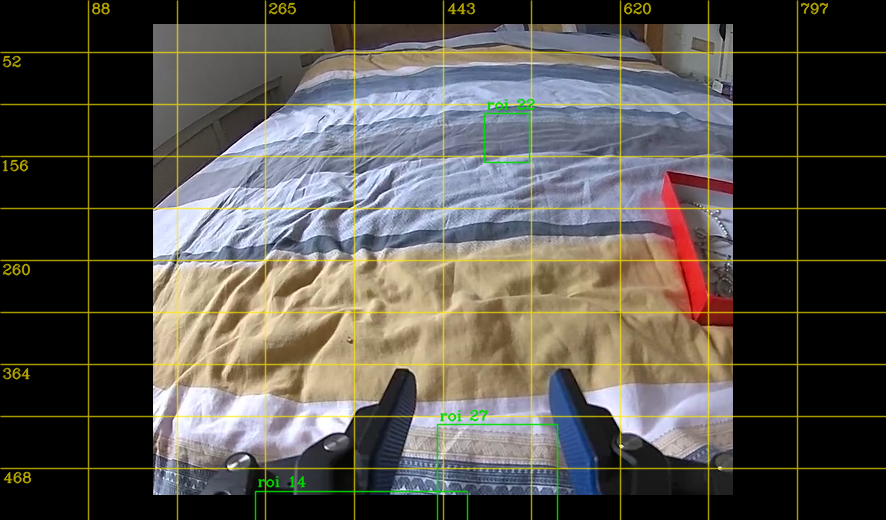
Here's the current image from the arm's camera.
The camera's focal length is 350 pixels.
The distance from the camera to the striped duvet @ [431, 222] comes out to 37.1 cm.
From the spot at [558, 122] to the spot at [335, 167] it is 40.0 cm.
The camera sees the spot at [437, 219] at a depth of 37.3 cm.
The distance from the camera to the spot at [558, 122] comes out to 57.8 cm.
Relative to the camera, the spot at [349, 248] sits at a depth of 35.8 cm.
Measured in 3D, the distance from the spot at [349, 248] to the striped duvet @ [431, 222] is 9.2 cm.
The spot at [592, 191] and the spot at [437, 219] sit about 19.0 cm from each other.
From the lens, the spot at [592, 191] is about 38.5 cm away.
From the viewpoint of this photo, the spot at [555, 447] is 15.4 cm away.
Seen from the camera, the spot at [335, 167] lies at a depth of 53.3 cm.
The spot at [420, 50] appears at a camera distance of 135.8 cm.
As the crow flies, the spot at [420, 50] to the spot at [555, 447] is 160.9 cm.
